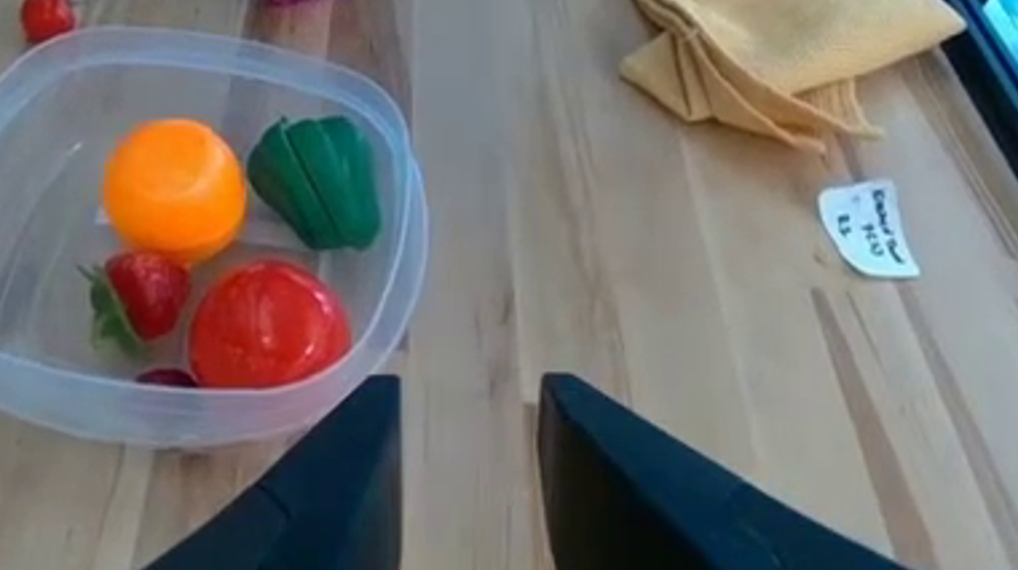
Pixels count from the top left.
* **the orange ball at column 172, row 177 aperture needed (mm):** 50
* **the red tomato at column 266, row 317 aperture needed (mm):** 51
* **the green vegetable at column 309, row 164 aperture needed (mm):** 46
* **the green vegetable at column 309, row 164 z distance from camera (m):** 0.331
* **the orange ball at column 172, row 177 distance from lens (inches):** 12.0
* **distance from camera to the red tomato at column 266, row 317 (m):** 0.287
